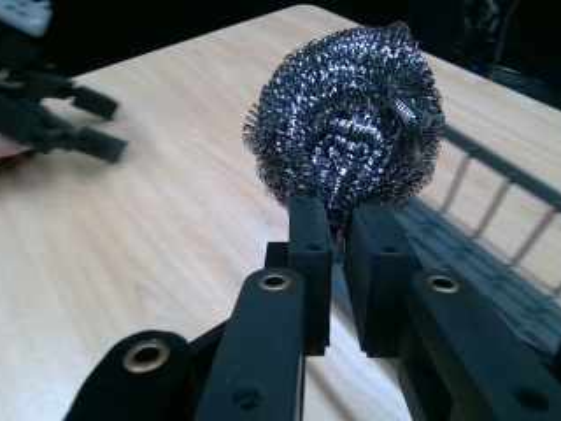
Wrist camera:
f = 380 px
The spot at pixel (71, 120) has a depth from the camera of 0.41 m.
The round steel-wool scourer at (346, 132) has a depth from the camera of 0.11 m.
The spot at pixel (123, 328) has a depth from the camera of 0.25 m.
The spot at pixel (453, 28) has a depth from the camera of 1.33 m.
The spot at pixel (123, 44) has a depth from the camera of 0.76 m.
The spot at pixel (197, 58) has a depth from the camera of 0.50 m.
